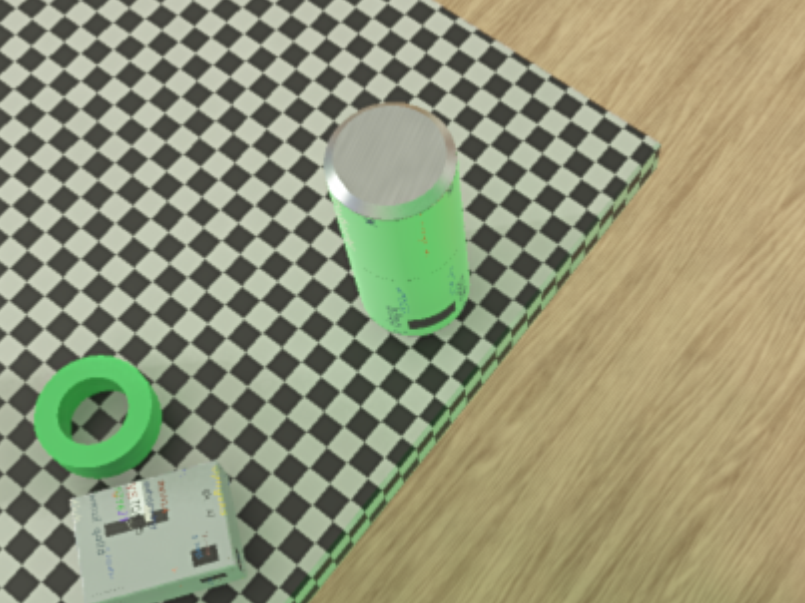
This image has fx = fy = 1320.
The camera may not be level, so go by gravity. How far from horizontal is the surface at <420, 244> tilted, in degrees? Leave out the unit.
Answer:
90
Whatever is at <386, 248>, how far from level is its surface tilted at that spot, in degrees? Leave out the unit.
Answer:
90
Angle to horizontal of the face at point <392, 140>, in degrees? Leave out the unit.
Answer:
0
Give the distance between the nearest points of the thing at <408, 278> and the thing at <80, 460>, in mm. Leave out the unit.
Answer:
105
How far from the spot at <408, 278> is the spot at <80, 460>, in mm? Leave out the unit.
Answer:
170
